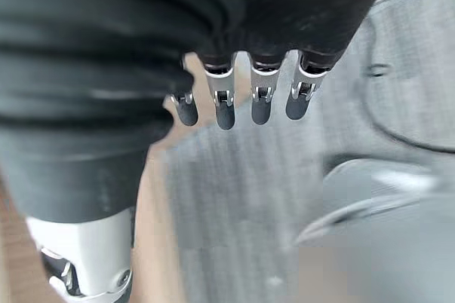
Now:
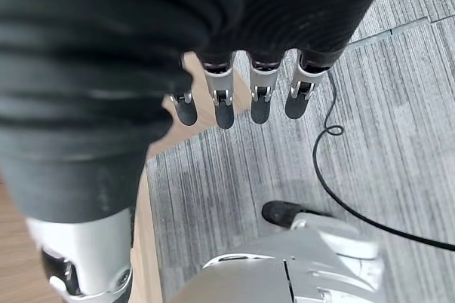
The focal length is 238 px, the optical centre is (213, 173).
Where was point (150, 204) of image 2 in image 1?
[164, 193]
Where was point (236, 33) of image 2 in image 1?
on the gripper
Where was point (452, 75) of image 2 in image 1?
out of view
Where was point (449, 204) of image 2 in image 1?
out of view
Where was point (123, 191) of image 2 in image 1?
on the gripper
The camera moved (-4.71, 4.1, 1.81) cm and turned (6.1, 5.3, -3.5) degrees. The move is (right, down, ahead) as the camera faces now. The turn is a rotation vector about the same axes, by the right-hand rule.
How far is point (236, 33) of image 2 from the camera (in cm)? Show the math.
Match in image 1: it moves with the camera, so can't triangulate
Depth by eye ≈ 7.0 cm
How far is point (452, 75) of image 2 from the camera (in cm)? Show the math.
Match in image 1: out of view, so can't triangulate
Depth by eye ≈ 51.0 cm
